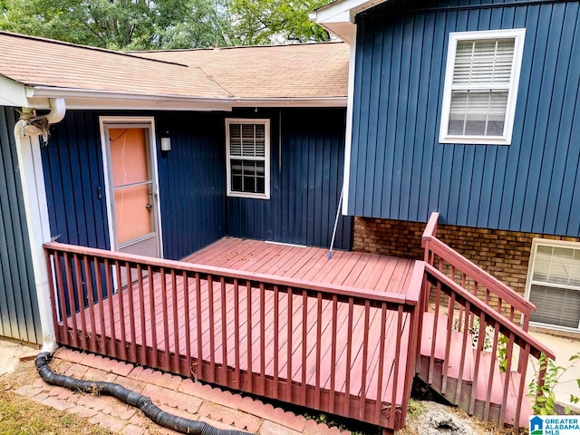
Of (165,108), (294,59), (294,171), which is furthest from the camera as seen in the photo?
(294,59)

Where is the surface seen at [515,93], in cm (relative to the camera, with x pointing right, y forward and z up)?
(250, 463, 137)

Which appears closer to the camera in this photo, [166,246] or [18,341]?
[18,341]

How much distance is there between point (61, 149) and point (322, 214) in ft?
13.1

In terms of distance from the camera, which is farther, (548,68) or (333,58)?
(333,58)

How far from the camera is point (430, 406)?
3658mm

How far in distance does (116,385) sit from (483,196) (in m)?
4.43

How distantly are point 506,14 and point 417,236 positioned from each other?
129 inches

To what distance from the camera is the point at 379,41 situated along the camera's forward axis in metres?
5.02

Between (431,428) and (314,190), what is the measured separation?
4.17 m

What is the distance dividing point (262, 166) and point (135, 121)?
2.47m

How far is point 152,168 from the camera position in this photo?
217 inches

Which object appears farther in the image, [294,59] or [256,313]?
[294,59]

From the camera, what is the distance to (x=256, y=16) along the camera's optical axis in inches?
797

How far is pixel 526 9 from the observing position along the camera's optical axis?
443cm

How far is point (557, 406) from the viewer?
366cm

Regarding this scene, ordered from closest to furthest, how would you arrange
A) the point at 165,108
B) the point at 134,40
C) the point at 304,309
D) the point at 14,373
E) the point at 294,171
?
the point at 304,309 → the point at 14,373 → the point at 165,108 → the point at 294,171 → the point at 134,40

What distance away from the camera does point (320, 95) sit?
600 cm

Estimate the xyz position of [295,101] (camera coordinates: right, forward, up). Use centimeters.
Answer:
(9, 608, 170)

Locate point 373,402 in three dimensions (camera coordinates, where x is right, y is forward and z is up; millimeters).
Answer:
(624, 3107, -1380)

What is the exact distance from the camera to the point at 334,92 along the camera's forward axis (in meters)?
6.05

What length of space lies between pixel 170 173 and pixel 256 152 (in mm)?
1734

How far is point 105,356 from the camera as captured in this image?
3977mm
